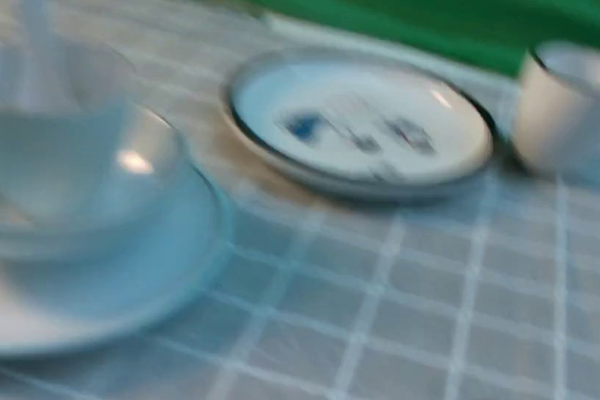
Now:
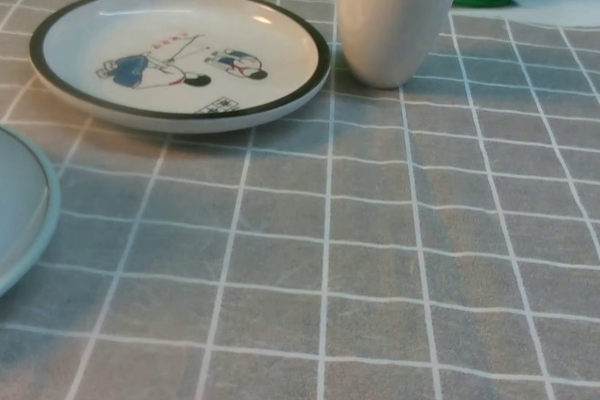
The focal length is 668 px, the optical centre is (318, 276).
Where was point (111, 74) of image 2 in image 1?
[288, 127]
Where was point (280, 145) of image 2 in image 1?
[433, 218]
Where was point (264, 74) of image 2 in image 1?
[432, 150]
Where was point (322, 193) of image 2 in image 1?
[467, 272]
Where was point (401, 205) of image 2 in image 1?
[545, 299]
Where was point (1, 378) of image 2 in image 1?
[149, 386]
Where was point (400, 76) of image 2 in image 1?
[564, 172]
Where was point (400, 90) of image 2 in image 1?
[560, 183]
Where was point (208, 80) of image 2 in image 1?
[378, 147]
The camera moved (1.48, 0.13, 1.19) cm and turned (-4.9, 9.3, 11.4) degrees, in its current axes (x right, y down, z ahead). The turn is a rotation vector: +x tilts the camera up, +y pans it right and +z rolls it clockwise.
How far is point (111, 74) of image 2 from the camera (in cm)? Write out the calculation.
Same point in image 1: (288, 127)
Lens distortion: small
With the camera's turn undone = (288, 127) rotated by (4.9, -9.3, -11.4) degrees = (140, 82)
Shift in x = 140 - 111 = 29 px
Pixels from centre = 140 - 318 = -178 px
Depth = (focal length · move right - pixels from centre · move ahead) / shift = (668 · 1.48 - (-178) · 1.19) / 29 = (988.64 - (-211.82)) / 29 = 1200.46 / 29 = 41.4 cm
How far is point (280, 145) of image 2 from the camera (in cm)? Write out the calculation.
Same point in image 1: (433, 218)
Lens distortion: small
With the camera's turn undone = (433, 218) rotated by (4.9, -9.3, -11.4) degrees = (305, 150)
Shift in x = 305 - 280 = 25 px
Pixels from centre = 305 - 318 = -13 px
Depth = (focal length · move right - pixels from centre · move ahead) / shift = (668 · 1.48 - (-13) · 1.19) / 25 = (988.64 - (-15.47)) / 25 = 1004.11 / 25 = 40.2 cm
